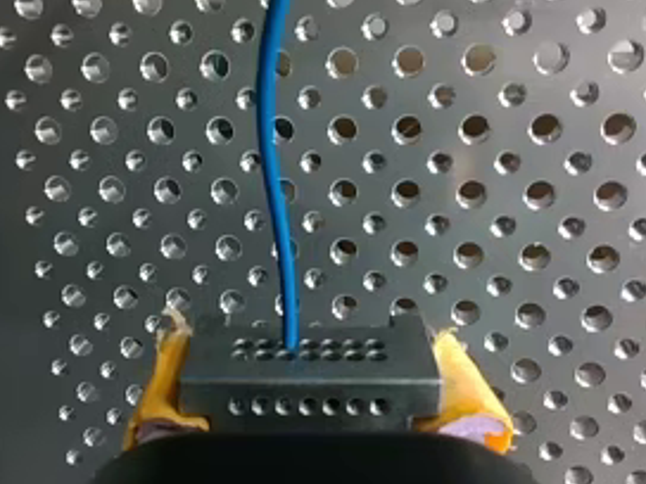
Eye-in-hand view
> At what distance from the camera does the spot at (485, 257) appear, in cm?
The depth is 23 cm.
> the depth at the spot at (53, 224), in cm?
Roughly 25 cm.
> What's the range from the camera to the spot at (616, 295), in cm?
About 23 cm from the camera.
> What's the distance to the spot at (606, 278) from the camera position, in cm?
I'd estimate 23 cm.
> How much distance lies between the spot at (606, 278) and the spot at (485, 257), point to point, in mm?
About 37 mm apart.
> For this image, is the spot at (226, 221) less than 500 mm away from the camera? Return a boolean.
True
